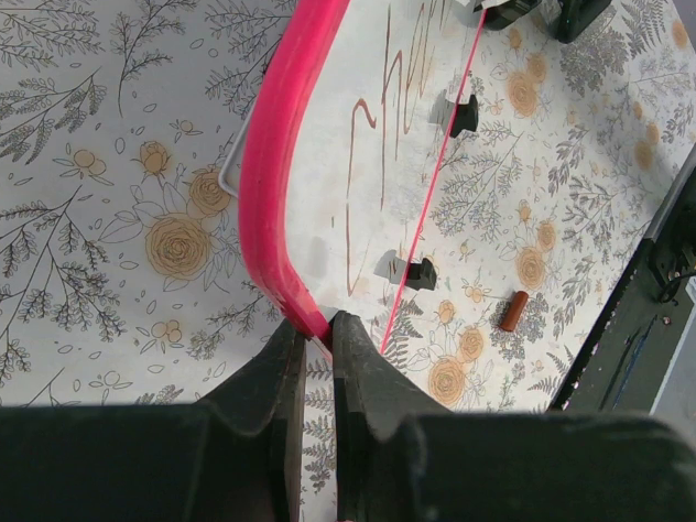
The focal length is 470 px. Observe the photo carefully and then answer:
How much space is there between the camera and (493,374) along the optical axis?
42.0cm

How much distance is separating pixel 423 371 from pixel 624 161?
38.0 cm

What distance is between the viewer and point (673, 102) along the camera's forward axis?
0.634 meters

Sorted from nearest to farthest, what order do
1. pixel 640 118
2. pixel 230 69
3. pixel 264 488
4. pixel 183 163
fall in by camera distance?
pixel 264 488
pixel 183 163
pixel 230 69
pixel 640 118

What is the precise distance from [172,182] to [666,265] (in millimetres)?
569

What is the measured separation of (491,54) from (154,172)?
33.7 cm

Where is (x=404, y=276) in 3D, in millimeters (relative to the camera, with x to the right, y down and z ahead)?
(41, 12, 345)

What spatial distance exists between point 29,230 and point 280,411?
23.9cm

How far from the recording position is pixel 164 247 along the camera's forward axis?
0.925 ft

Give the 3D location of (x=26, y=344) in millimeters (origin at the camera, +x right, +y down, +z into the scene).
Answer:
(-169, 44, 241)

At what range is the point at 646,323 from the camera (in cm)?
55.2

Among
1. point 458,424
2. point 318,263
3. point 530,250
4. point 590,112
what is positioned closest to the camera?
point 458,424

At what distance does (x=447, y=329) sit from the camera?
395 mm

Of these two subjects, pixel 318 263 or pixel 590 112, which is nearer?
pixel 318 263

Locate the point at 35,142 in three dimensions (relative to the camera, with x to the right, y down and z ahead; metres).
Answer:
(-0.171, -0.065, 0.251)

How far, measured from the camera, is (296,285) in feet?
0.294

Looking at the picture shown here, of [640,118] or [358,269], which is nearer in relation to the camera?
[358,269]

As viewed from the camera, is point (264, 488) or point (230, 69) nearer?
point (264, 488)

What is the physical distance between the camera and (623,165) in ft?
1.833

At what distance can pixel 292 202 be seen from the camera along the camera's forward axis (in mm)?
81

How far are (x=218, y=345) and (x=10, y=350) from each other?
11.0cm

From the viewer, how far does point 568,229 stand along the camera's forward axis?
492 millimetres

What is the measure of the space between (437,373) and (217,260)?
7.91 inches
